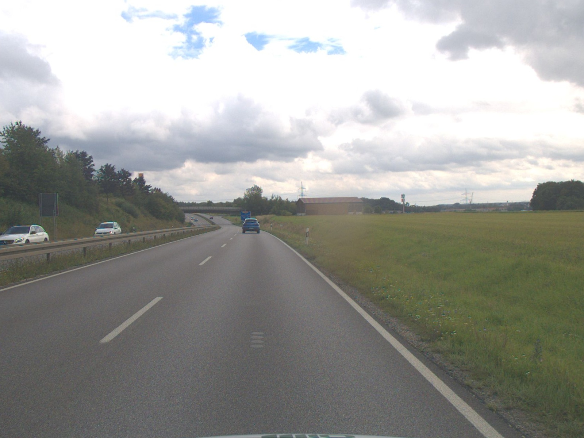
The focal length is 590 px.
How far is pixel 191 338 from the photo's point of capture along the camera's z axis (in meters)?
7.43

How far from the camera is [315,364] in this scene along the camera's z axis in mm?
6183

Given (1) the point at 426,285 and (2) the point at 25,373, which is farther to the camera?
(1) the point at 426,285

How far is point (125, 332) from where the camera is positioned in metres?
7.87

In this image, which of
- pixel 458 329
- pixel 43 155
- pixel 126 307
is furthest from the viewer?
pixel 43 155

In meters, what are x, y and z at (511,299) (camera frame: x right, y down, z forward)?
(4.54, 1.59, 12.34)

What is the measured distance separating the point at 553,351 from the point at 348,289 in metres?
6.38

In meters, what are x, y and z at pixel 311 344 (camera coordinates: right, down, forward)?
(0.23, 1.46, 7.21)

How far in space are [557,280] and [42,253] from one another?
1364 cm

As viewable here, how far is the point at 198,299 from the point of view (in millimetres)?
10943

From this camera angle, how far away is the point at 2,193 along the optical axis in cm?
5776

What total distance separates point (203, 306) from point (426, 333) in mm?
4026

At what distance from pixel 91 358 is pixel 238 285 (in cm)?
703

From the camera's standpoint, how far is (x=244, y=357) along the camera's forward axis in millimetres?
6543

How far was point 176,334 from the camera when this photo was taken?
770 centimetres

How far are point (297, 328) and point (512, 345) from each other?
2.81m

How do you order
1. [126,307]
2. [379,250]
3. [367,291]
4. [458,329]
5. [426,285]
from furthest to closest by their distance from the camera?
[379,250], [426,285], [367,291], [126,307], [458,329]

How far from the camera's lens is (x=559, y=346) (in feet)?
24.9

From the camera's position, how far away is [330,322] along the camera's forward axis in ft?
28.5

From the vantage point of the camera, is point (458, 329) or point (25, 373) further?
point (458, 329)

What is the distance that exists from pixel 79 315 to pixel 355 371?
16.7 feet

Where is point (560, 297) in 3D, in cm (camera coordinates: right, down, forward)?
(503, 140, 1121)

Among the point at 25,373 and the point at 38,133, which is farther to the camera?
the point at 38,133
